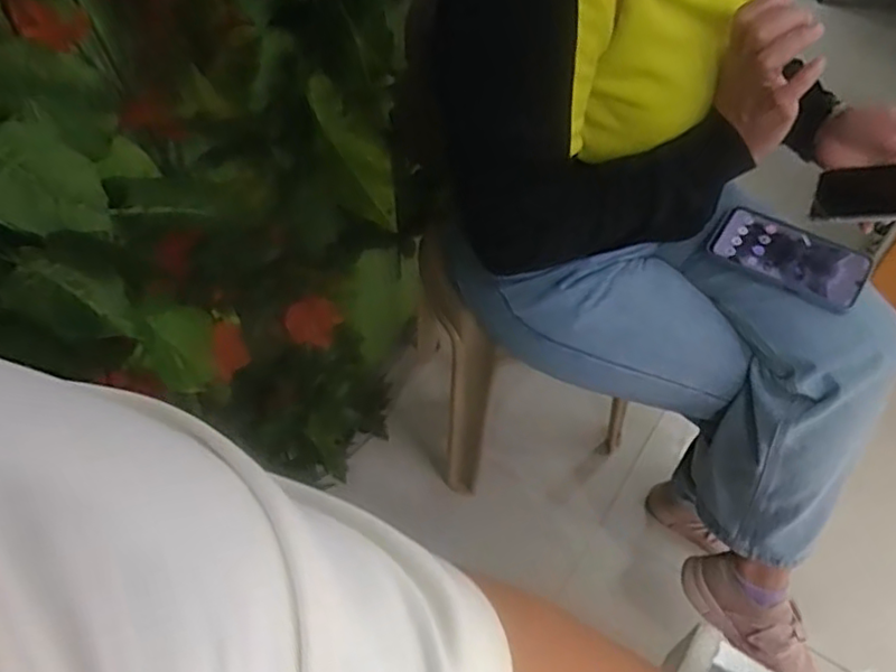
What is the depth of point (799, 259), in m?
0.740
